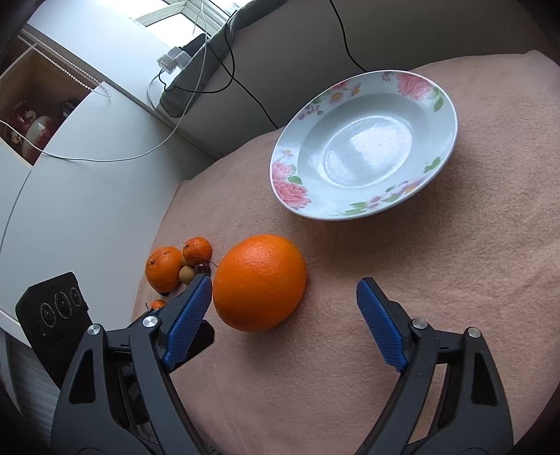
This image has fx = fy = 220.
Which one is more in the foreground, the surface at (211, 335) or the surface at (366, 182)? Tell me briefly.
The surface at (211, 335) sits closer.
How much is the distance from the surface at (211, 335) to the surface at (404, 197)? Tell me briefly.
The distance is about 136 mm.
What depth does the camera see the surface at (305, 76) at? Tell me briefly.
About 342 mm.
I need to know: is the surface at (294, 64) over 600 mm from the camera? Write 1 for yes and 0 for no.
0
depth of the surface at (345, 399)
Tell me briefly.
96 mm, roughly.
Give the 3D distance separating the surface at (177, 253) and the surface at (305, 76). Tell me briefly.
~385 mm
